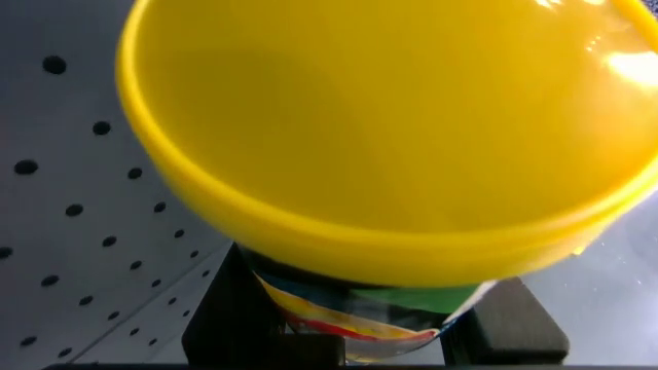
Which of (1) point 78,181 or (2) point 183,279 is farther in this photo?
(2) point 183,279

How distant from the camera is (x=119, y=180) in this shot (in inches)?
6.41

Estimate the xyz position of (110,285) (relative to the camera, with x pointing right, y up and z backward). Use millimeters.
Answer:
(-127, -52, -187)

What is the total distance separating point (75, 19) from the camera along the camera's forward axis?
0.122m

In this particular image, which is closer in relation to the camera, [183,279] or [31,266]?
[31,266]

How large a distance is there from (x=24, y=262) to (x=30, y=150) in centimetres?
5.5

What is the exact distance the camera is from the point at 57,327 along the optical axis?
0.577 feet

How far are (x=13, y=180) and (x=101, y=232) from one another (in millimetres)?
46

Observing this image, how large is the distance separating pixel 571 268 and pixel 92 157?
0.311 metres

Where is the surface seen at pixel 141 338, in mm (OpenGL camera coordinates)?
(-130, -98, -223)

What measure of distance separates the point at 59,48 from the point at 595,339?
323mm

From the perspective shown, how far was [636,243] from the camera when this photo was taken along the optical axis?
0.259 meters

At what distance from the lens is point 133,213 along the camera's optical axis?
0.579 feet

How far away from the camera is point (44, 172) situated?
13.8 centimetres

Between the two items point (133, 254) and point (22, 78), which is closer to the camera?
point (22, 78)

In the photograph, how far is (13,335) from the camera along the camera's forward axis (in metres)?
0.162

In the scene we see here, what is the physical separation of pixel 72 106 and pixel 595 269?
0.333 m

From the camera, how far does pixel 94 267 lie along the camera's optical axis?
6.89 inches

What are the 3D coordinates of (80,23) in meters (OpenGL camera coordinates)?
(-0.096, 0.065, -0.124)

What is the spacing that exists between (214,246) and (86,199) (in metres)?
0.090

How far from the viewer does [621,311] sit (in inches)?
8.90
